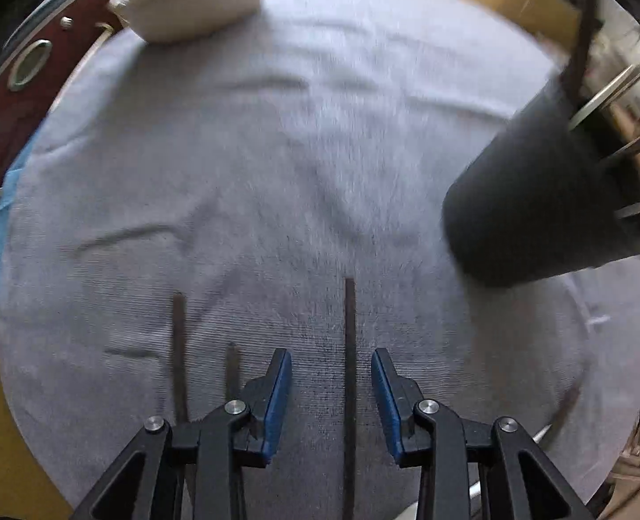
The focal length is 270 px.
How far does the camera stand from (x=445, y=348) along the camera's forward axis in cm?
11.9

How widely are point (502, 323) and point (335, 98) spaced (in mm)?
166

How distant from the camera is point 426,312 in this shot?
0.404ft

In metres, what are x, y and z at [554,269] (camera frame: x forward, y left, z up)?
(0.076, -0.090, -0.001)

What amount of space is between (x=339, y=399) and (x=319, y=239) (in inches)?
2.98

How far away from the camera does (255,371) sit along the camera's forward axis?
0.376 feet

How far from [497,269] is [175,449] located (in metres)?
0.144

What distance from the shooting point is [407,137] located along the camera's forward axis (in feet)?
0.479

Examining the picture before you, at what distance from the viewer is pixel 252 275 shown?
0.408 ft

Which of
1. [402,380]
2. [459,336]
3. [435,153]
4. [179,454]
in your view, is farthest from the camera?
[435,153]

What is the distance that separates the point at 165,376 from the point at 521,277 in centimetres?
17.8

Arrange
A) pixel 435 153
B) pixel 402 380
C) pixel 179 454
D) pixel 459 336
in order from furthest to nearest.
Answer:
1. pixel 435 153
2. pixel 459 336
3. pixel 402 380
4. pixel 179 454

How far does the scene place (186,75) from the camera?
157mm

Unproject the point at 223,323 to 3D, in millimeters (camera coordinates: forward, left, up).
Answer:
(119, 45, -29)

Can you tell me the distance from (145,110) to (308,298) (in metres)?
0.184

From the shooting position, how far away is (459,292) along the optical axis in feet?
0.413

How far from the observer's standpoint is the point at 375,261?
128 millimetres

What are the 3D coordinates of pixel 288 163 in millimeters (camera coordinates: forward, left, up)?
(138, 17, 52)

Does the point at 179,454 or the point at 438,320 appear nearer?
the point at 179,454

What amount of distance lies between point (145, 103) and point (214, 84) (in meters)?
0.058

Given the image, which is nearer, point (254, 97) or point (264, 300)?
point (264, 300)

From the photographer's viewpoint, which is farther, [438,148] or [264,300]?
[438,148]

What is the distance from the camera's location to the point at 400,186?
0.451 ft
